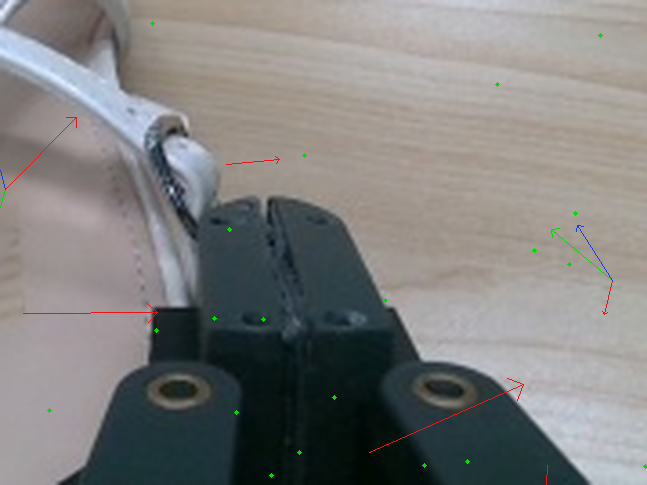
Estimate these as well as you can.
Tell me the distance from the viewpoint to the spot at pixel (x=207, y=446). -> I'd estimate 0.066 m.
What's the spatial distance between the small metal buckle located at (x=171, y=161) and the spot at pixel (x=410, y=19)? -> Looks like 0.091 m.
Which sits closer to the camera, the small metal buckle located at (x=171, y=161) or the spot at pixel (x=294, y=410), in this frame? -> The spot at pixel (x=294, y=410) is the nearer one.
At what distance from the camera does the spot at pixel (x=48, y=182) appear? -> Estimated at 0.172 m.
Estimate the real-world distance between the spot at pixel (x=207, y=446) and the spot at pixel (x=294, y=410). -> 0.019 m or so.
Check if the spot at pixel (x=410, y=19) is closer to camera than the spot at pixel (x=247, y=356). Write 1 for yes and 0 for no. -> 0
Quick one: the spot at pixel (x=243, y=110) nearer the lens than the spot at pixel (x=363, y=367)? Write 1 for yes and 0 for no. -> 0
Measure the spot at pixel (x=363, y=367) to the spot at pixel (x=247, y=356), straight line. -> Estimated: 0.012 m.
